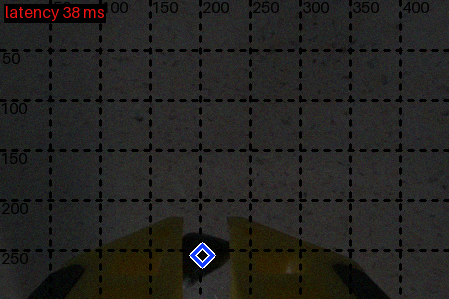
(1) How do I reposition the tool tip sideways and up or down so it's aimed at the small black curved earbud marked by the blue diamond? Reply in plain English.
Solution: Needs 1 mm left and 7 mm down to point at the small black curved earbud marked by the blue diamond.
